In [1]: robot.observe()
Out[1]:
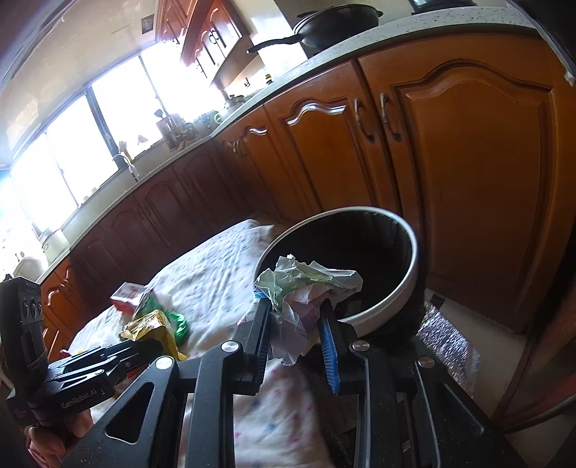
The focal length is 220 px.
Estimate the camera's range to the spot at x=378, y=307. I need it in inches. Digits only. 6.8
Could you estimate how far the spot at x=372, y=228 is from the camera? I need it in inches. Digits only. 12.0
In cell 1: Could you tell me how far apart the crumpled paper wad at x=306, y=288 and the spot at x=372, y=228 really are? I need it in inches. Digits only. 8.9
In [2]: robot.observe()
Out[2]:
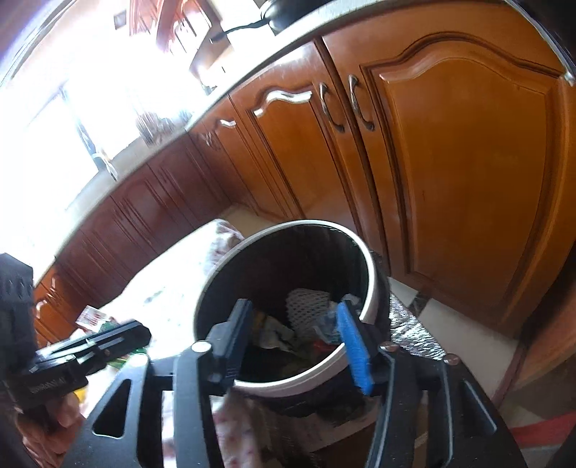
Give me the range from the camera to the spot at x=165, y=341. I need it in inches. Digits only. 10.3
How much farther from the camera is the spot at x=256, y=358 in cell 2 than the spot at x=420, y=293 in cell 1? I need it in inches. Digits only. 1.9
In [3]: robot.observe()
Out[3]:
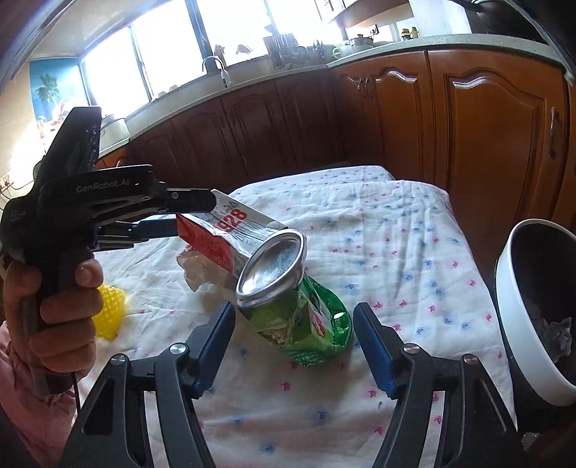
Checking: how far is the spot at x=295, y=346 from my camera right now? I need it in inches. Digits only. 4.4
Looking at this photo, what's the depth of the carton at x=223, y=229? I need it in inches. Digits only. 6.2
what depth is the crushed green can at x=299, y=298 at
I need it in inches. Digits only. 3.9
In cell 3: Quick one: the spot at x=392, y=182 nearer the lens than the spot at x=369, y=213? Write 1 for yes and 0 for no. 0
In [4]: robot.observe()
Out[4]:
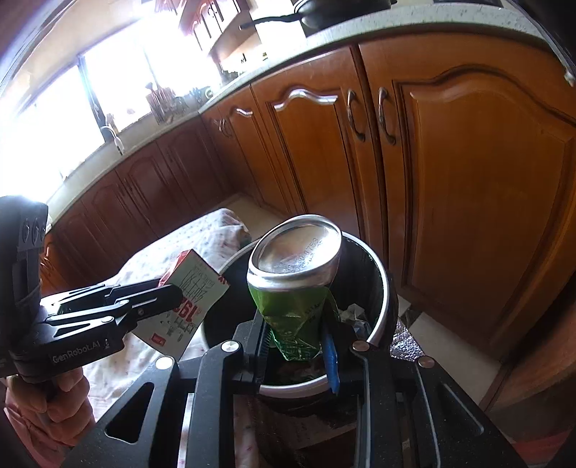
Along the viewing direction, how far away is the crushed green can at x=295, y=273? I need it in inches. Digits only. 3.6
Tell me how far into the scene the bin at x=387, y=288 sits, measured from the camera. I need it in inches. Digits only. 7.2
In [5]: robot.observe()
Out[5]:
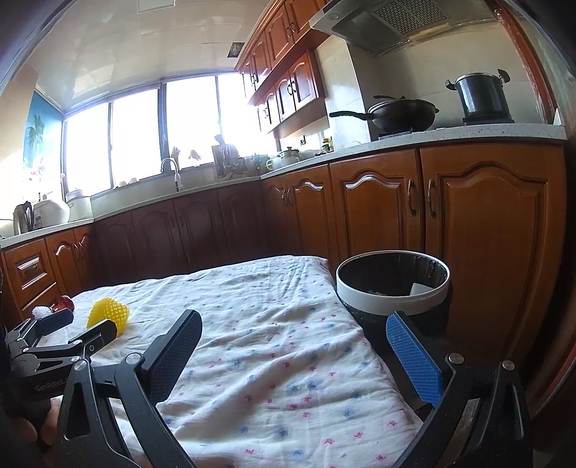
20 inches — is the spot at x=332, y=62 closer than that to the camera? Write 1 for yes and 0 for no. 0
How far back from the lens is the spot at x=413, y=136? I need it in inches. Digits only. 19.9
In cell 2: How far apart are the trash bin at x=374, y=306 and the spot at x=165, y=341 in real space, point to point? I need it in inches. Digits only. 11.1
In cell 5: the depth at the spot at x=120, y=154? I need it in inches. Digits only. 66.8
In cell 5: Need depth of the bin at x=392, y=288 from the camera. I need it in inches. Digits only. 17.2
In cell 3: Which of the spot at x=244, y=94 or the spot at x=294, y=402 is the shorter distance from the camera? spot at x=294, y=402
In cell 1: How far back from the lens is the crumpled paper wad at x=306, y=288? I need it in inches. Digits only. 4.5
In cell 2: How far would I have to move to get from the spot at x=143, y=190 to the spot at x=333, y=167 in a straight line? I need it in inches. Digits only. 54.3
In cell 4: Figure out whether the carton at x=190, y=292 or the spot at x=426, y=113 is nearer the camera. carton at x=190, y=292
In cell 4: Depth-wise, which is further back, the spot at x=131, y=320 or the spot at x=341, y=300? spot at x=341, y=300
